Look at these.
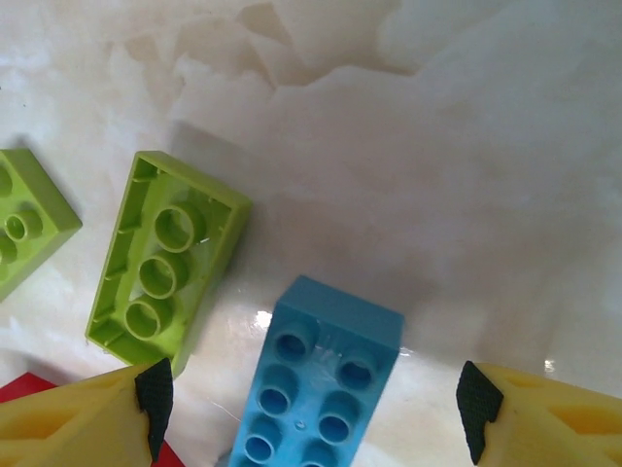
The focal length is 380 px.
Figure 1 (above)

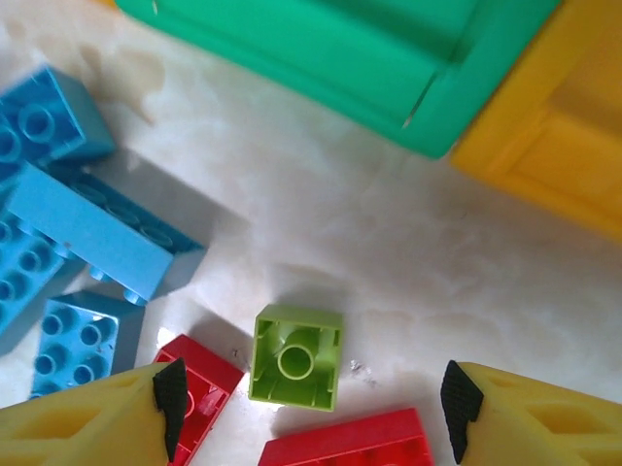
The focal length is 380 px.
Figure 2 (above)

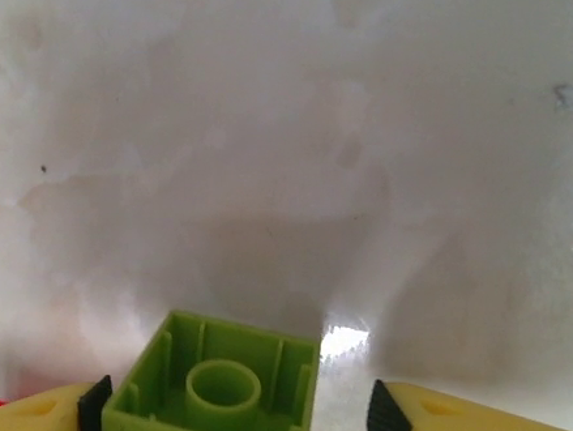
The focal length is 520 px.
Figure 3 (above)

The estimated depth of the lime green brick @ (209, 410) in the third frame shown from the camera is 3 in.
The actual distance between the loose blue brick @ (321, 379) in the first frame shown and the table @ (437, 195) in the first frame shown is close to 2 in.
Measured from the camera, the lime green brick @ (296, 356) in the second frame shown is 6 in away.
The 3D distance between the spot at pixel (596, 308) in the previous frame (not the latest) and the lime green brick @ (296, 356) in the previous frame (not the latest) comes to 5 in.
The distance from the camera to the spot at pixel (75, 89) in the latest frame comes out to 4 in.
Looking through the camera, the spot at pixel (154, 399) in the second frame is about 3 in away.
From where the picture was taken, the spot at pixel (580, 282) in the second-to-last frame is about 6 in away.
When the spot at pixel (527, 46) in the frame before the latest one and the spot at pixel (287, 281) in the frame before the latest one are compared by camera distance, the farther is the spot at pixel (287, 281) in the frame before the latest one.
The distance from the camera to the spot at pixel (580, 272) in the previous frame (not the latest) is 6 in.
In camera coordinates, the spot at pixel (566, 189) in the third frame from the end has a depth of 3 in.
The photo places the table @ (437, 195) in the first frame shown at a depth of 4 in.
